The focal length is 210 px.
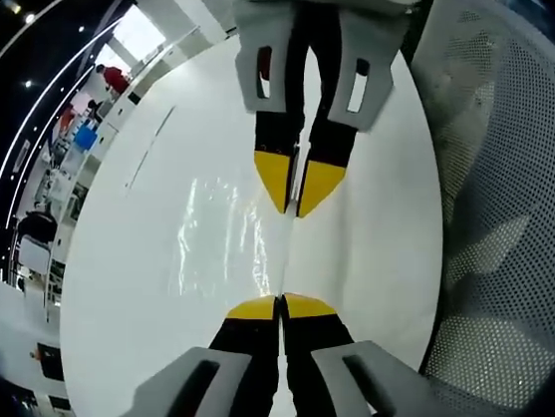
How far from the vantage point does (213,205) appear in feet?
0.874

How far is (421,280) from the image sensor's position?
0.136 m

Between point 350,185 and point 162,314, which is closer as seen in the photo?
point 350,185

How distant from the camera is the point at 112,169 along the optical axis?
0.592m

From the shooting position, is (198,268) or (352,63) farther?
(198,268)

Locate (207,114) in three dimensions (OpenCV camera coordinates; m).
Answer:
(-0.143, -0.192, 0.386)

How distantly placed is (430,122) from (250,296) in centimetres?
27.7

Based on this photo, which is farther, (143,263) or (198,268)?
(143,263)

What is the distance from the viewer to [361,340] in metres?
0.137

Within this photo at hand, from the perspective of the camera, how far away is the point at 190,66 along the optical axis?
0.694m

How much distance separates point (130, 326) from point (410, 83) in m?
0.572

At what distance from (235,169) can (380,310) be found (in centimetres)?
23.6

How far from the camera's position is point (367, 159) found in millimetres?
200

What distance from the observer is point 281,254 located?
0.655 feet

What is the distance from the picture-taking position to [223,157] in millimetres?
299

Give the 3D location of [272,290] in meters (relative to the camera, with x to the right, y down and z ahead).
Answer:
(-0.005, 0.077, 0.189)

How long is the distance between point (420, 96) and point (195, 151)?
366mm

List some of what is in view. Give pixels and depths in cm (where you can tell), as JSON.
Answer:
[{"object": "table", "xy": [380, 226], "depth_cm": 17.0}, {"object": "clear zip bag", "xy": [220, 231]}]
